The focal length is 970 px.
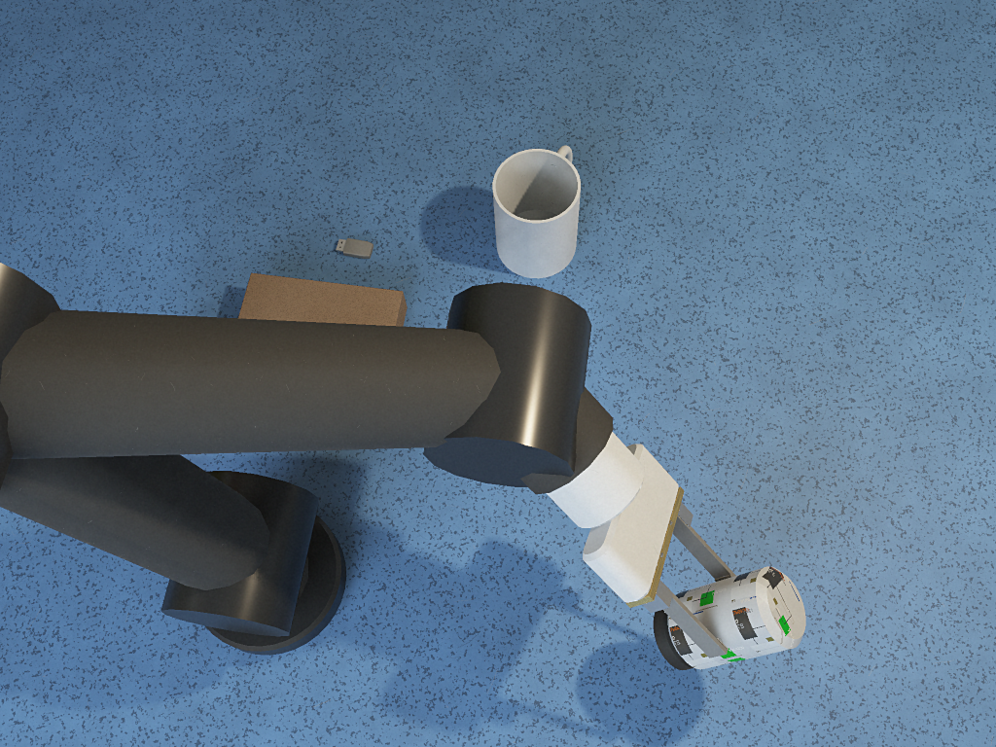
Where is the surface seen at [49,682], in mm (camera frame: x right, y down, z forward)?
(-419, 288, 908)

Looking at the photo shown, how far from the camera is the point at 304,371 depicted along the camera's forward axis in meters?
0.58

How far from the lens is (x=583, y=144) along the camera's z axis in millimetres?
1125

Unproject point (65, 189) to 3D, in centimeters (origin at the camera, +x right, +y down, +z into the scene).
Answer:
(-50.0, -21.3, 112.5)

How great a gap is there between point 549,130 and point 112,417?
73.2 cm

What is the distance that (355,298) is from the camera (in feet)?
3.32

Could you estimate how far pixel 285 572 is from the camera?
0.81 m

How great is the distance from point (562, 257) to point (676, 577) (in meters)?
0.35

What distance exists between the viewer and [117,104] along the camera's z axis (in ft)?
3.84

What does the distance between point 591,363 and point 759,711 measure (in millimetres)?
371

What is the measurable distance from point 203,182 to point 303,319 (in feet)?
0.81

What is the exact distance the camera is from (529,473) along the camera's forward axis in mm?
699

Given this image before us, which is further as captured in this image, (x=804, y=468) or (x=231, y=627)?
(x=804, y=468)

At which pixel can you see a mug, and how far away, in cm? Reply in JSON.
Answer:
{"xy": [537, 198], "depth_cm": 106.8}

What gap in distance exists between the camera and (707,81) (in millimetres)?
1155

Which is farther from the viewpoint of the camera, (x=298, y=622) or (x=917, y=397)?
(x=917, y=397)

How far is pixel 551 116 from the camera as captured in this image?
1142 mm

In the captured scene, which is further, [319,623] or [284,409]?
[319,623]
